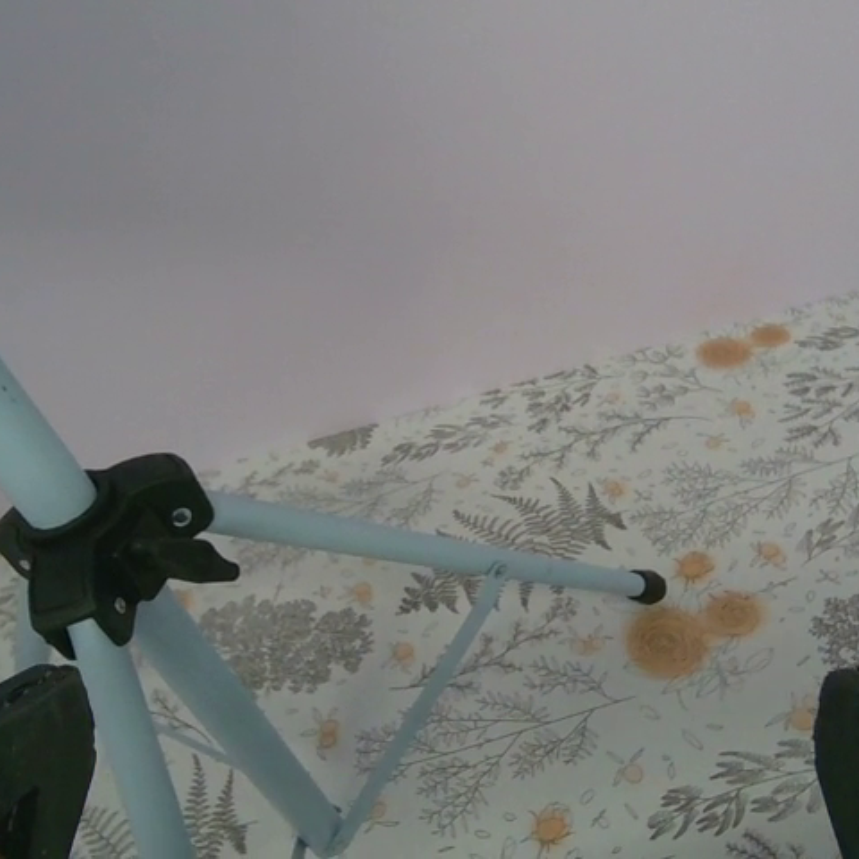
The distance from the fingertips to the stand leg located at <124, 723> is 14.4 cm.
